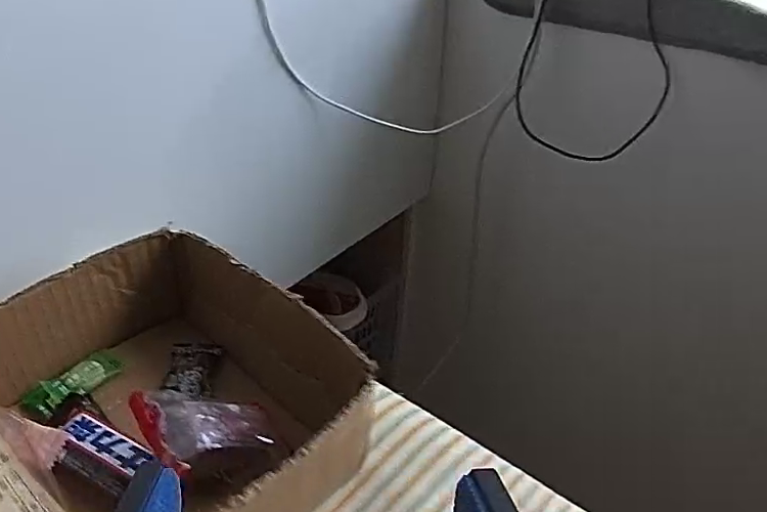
Would a gripper entering from the left border of the photo reach the red-ended snack packet at (202, 437) sooner than one entering from the right border? Answer in JSON. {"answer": "yes"}
Were the cardboard box at (163, 289) exchanged with an item placed at the very middle of the picture, in which direction, left or right, would the cardboard box at (163, 289) be carried? Answer in JSON. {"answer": "right"}
